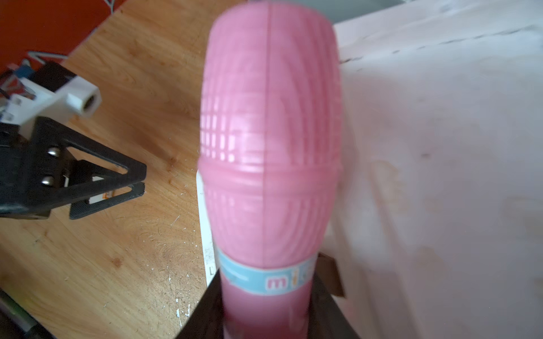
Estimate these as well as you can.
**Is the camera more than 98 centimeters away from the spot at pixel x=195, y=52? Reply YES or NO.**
NO

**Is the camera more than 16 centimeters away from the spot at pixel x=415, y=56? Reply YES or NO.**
NO

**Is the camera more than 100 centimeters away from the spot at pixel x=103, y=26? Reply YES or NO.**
NO

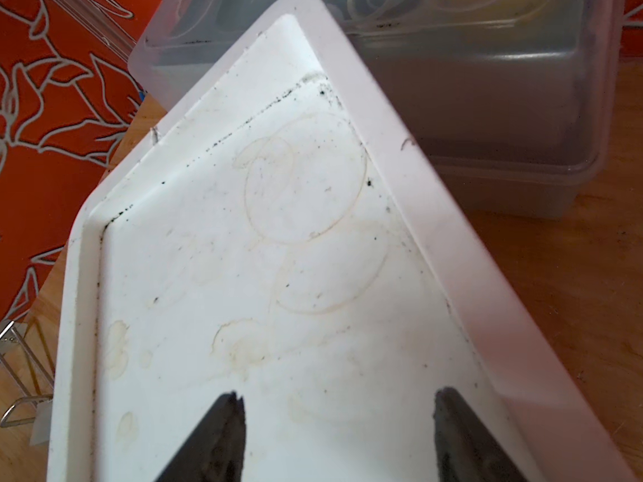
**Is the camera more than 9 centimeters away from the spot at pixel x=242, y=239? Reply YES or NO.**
YES

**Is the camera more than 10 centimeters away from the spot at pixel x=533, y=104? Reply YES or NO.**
YES

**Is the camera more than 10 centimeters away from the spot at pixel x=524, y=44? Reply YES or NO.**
YES

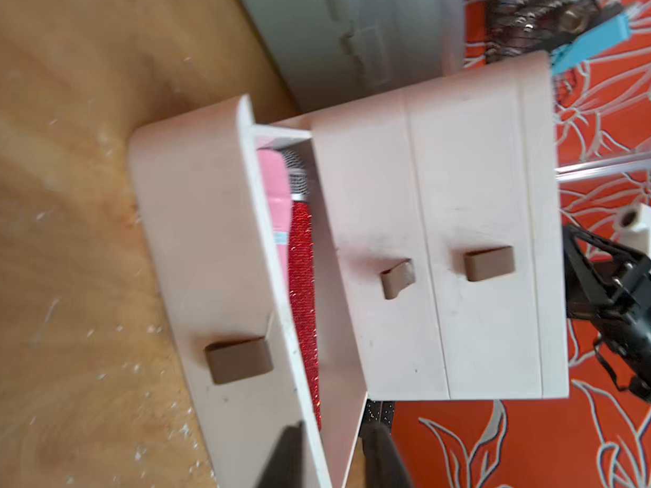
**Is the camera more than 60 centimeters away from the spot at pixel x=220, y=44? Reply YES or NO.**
NO

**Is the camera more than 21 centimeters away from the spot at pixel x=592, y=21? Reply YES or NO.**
YES

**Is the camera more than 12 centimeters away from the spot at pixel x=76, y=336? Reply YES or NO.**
YES

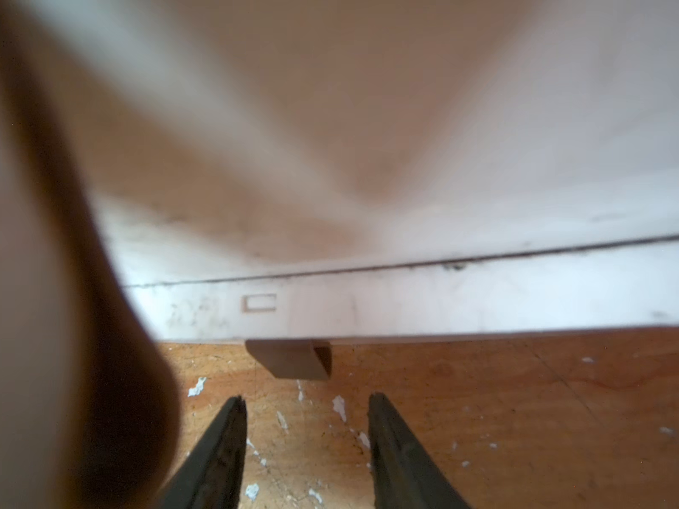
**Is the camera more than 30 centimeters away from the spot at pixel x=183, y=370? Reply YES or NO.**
NO

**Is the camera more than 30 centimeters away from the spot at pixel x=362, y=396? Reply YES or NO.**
NO

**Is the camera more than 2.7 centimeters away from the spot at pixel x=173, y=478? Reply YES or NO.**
YES

